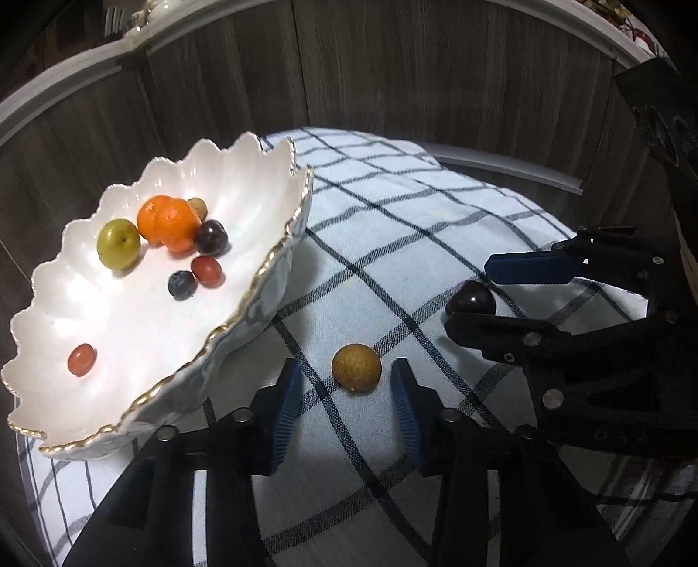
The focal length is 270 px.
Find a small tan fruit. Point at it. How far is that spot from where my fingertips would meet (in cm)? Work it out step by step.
Where the fingertips would meet: pixel (344, 366), depth ~ 13.1 cm
Small tan fruit: pixel (357, 367), depth ~ 11.4 cm
Forward = object depth - fingertip depth = 11.4 - 13.1 = -1.7 cm
Right of the fingertips ~ 0.6 cm
Down from the fingertips ~ -0.4 cm
Straight-line distance = sqrt(forward**2 + right**2 + down**2) = sqrt((-1.7)**2 + 0.6**2 + (-0.4)**2) = 1.8 cm
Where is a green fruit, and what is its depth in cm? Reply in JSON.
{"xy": [118, 243], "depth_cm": 16.8}
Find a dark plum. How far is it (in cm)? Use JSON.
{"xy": [470, 299], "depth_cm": 12.6}
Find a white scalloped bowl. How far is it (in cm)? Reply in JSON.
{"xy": [262, 279], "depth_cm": 8.3}
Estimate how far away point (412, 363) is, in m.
0.130
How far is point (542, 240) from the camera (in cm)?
15.9
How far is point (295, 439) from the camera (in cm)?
11.1
